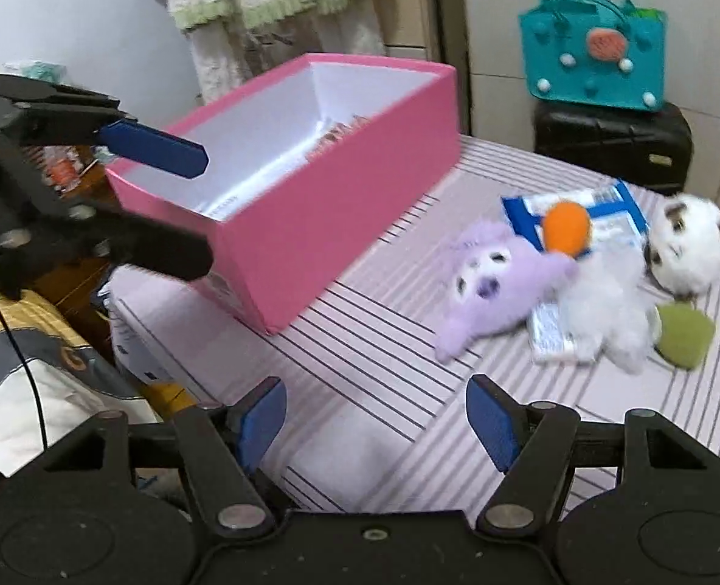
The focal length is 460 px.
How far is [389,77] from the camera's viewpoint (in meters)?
0.434

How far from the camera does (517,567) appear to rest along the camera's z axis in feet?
0.160

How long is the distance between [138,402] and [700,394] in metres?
0.942

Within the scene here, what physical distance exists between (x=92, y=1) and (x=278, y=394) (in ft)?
4.926

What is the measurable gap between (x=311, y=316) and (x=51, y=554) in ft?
0.960

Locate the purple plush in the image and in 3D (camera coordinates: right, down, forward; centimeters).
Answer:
(495, 289), at (8.4, -0.2, 27.4)

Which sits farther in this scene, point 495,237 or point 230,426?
point 495,237

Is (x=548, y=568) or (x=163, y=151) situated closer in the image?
(x=548, y=568)

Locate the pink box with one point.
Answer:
(346, 210)

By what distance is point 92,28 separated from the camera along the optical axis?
105.1 centimetres

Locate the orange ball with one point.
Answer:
[565,228]

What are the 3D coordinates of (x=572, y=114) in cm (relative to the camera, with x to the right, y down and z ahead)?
(42.0, -35.3, 77.9)

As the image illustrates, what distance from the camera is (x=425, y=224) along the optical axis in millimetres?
391

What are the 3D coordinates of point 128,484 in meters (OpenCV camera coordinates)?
(-0.039, 0.032, 0.064)

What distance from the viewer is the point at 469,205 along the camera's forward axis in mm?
402

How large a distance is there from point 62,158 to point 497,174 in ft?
3.490

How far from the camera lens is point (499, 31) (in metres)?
0.904

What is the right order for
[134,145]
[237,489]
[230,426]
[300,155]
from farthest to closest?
[300,155] → [134,145] → [230,426] → [237,489]

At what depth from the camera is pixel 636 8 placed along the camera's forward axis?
688 mm

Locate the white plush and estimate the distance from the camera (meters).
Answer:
[686, 243], 0.249 meters

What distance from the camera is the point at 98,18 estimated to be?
1.049 meters
